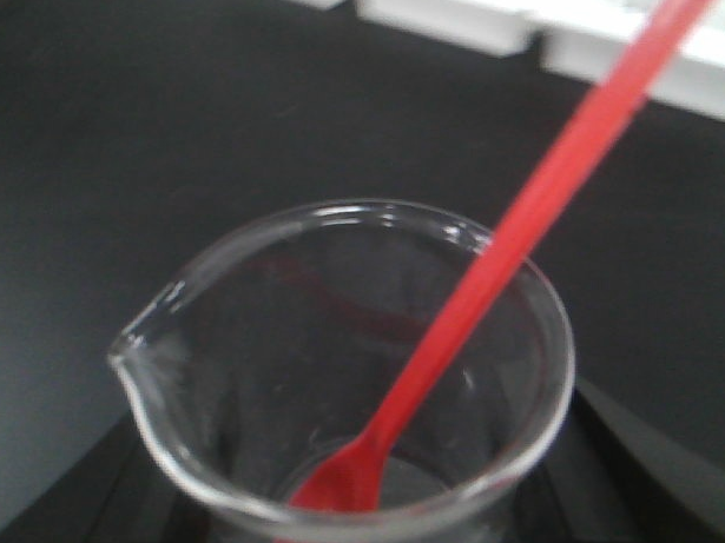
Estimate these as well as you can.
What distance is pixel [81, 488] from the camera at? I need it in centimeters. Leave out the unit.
7.6
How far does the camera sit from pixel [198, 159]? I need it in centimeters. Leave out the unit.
40.4
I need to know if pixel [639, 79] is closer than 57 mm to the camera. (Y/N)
N
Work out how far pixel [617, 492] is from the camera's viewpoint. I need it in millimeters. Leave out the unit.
78
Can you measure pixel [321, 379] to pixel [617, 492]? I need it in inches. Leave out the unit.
2.6
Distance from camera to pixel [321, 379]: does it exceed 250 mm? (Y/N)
N
